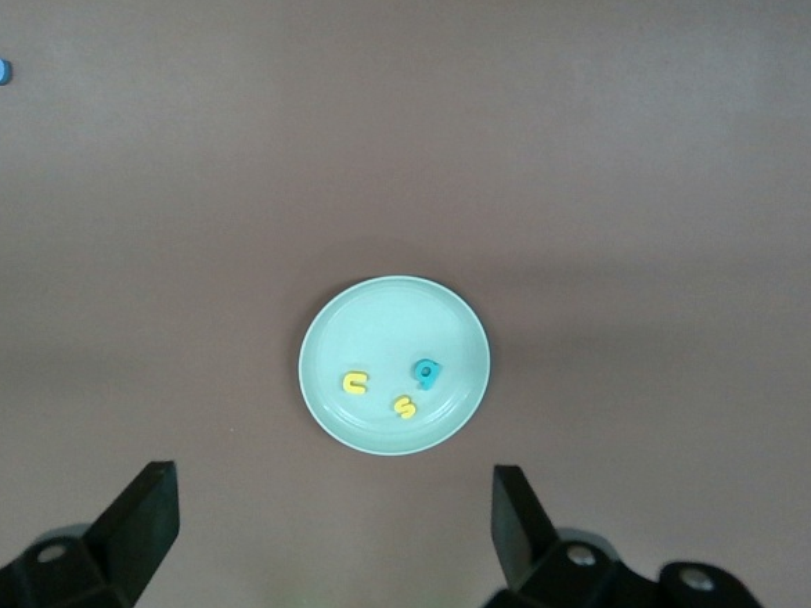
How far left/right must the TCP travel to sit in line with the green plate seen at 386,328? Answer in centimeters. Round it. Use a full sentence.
Lining my fingers up with the green plate seen at 386,328 takes a sideways move of 3cm to the right.
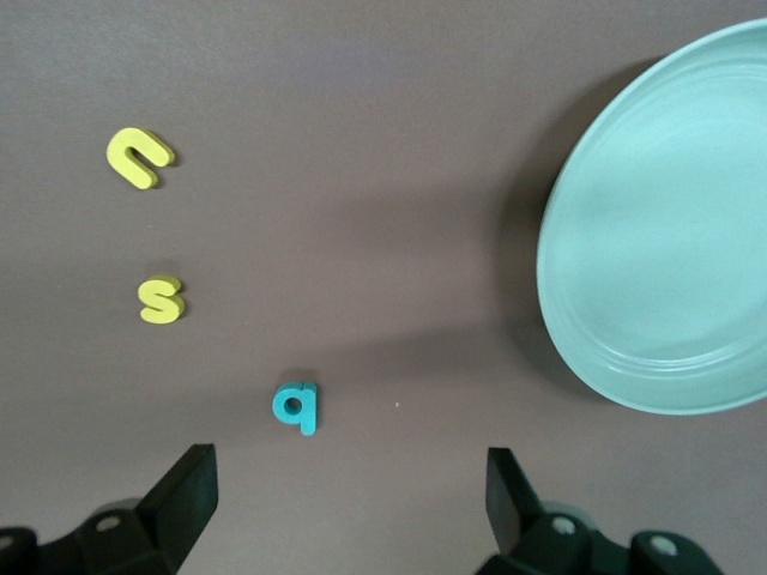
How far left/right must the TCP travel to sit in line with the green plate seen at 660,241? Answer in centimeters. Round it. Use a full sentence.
Lining my fingers up with the green plate seen at 660,241 takes a sideways move of 16cm to the right.
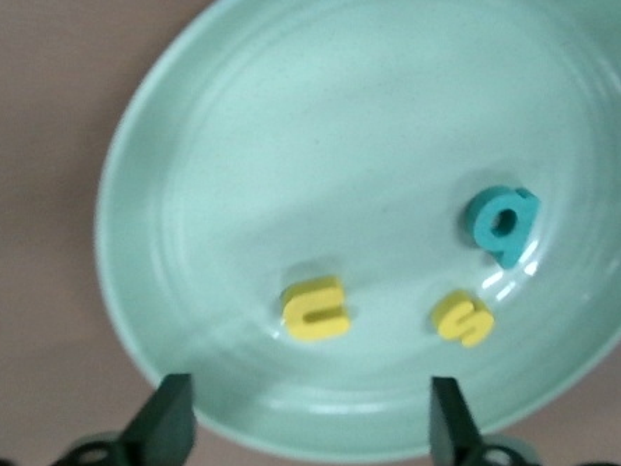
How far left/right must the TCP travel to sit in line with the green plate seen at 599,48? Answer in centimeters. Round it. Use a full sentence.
Lining my fingers up with the green plate seen at 599,48 takes a sideways move of 9cm to the right.
